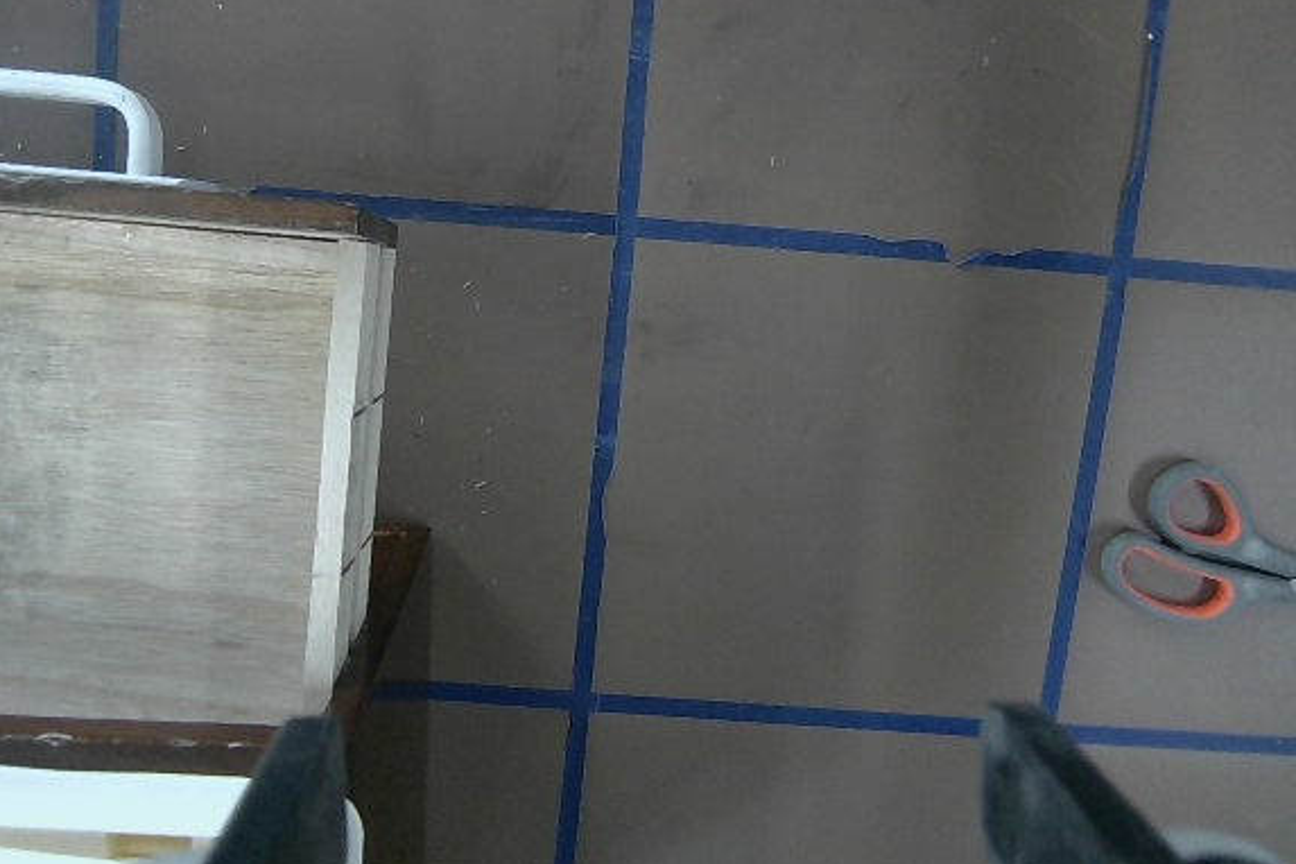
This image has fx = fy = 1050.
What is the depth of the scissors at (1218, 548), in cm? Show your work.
Actual size ~ 6.5 cm
Opposite edges: (1168, 615), (1248, 509)
Size in the image = sqrt((1248 - 1168)**2 + (615 - 509)**2) = 133 px
Depth = focal length * actual size / size in the image = 1050 * 6.5 / 133 = 51.3 cm
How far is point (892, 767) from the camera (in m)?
0.537
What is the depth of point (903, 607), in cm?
52.5
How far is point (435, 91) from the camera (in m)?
0.486
